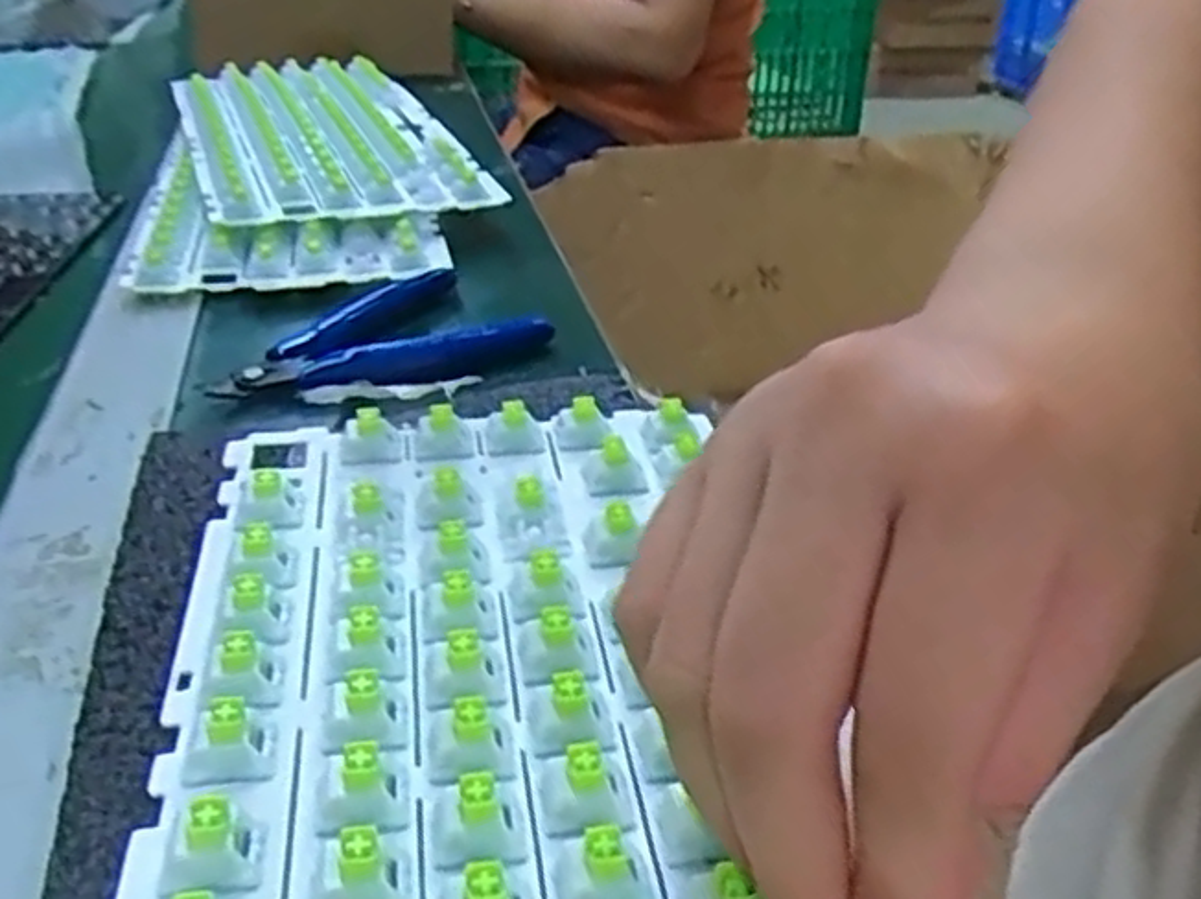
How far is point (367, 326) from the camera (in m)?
0.397
